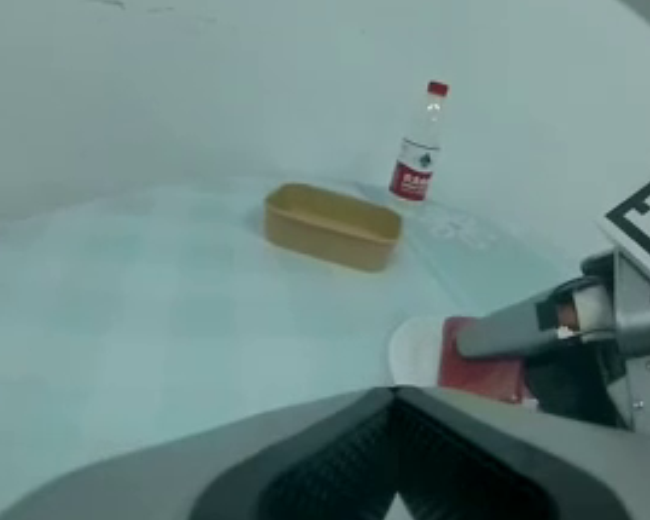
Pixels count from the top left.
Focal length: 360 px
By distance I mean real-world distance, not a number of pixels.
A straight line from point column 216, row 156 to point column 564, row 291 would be 63 centimeters long.
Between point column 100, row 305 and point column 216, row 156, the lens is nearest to point column 100, row 305.
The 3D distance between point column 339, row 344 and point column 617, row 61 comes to 93 centimeters.
